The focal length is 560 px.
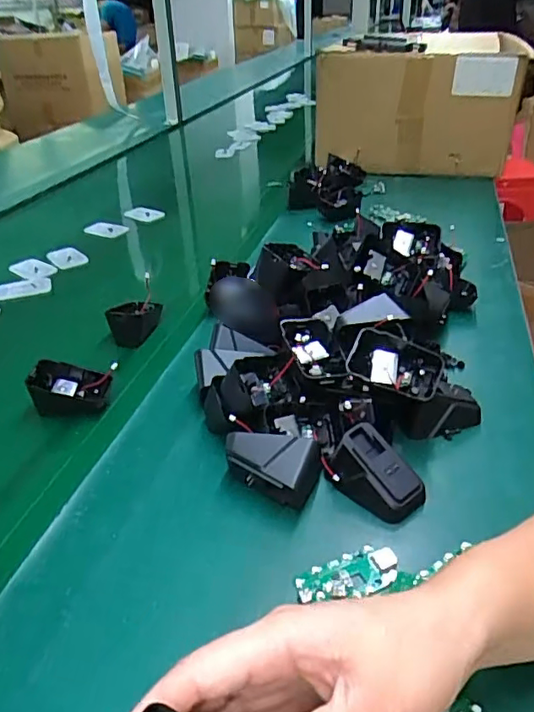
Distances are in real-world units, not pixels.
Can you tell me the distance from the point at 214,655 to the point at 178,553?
0.17 meters

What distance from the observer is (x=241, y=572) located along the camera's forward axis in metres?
0.35

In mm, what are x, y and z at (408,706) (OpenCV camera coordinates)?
(49, 121, 192)

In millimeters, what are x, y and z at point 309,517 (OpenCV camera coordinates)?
(30, 113, 389)

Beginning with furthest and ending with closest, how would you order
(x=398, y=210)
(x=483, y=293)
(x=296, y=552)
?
(x=398, y=210) → (x=483, y=293) → (x=296, y=552)

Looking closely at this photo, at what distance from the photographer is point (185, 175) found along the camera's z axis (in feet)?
6.12

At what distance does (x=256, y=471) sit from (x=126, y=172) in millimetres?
1482

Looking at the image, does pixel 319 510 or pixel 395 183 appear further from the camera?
pixel 395 183

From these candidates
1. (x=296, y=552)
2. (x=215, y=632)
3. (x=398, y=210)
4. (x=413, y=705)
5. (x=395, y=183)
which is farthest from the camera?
(x=395, y=183)

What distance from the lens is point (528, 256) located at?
1318 mm

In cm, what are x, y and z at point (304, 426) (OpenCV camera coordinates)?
(3.0, 5.6, 44.1)

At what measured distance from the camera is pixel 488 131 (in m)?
1.15

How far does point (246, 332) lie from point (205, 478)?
0.511ft

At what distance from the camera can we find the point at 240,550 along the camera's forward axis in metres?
0.37

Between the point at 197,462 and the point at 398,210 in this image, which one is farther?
the point at 398,210

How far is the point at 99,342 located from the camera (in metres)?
0.68

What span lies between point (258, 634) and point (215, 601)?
0.14 metres

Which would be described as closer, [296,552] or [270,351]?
[296,552]

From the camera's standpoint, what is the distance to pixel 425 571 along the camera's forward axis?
343mm

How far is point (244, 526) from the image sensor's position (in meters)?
0.39

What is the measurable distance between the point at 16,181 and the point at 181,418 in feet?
4.33

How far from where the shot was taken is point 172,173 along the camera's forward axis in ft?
5.94

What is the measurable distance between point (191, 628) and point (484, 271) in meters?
0.58
